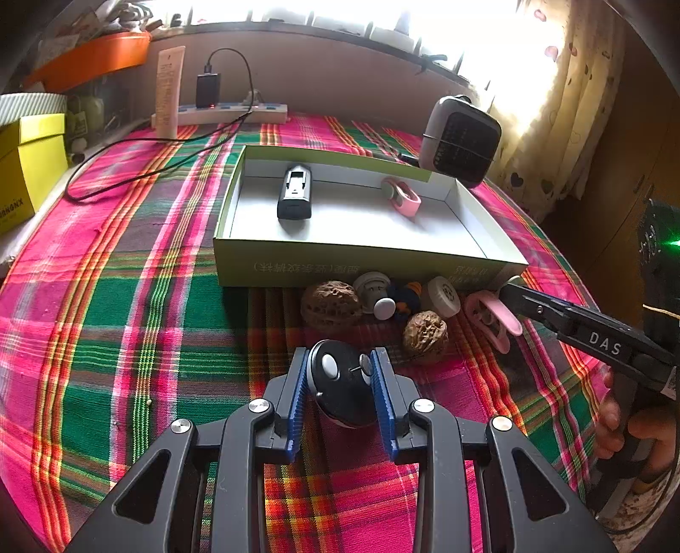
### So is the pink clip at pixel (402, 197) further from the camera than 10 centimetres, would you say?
Yes.

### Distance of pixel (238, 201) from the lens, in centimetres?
20 centimetres.

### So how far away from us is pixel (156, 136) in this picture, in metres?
0.26 metres.

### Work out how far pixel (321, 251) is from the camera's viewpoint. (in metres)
0.14 metres.

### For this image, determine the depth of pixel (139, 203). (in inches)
7 inches.

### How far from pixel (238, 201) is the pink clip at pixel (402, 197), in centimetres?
15 centimetres.

